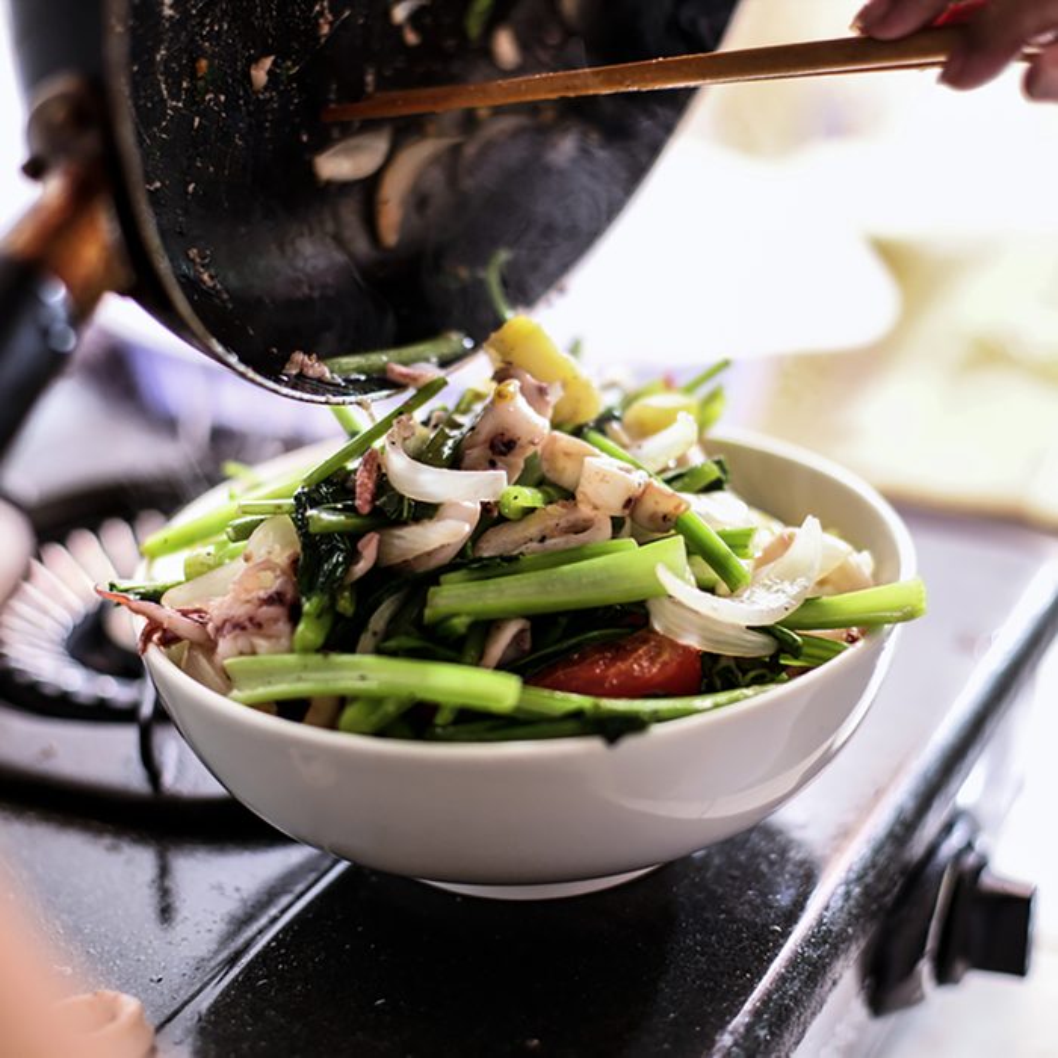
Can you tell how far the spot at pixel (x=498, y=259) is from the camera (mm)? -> 577
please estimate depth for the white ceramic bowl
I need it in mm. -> 418
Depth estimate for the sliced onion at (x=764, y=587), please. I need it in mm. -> 474
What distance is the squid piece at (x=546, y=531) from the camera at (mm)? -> 473
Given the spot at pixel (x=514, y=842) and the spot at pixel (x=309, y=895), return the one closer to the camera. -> spot at pixel (x=514, y=842)
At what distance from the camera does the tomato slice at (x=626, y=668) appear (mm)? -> 452
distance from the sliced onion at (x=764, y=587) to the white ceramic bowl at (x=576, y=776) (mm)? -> 85
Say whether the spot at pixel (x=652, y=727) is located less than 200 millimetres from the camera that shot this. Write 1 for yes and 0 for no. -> 0
